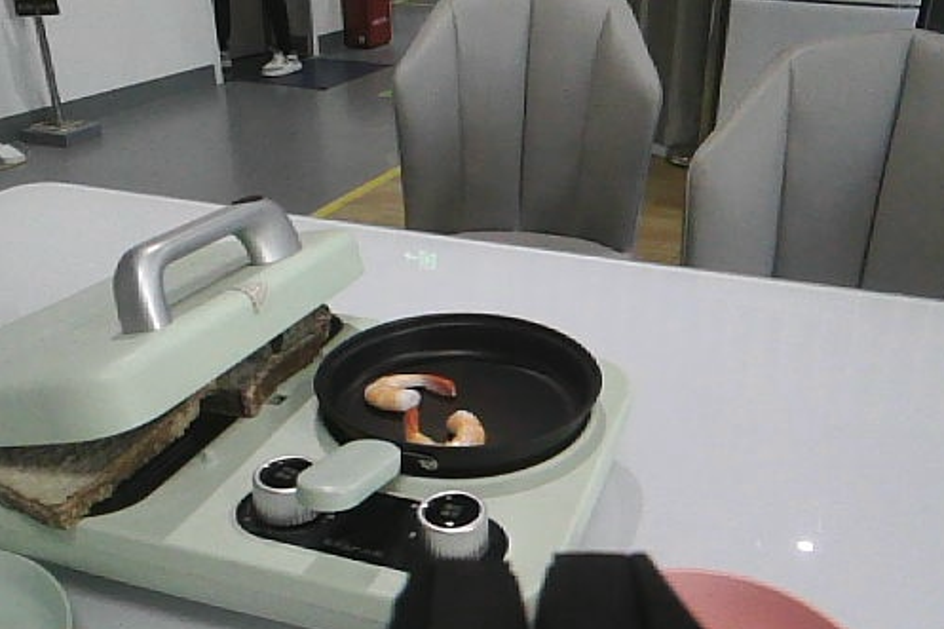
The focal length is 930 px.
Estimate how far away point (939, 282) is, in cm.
122.0
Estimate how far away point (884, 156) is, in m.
1.24
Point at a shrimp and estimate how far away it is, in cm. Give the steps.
Pixel: (394, 394)
Edge pixels: (365, 393), (454, 393)
Size in the image = 454 - 365 = 89 px
Physical size ≈ 5.3 cm
Depth = focal length × physical size / size in the image = 930 × 5.3 / 89 = 55.4 cm
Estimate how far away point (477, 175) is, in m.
1.77
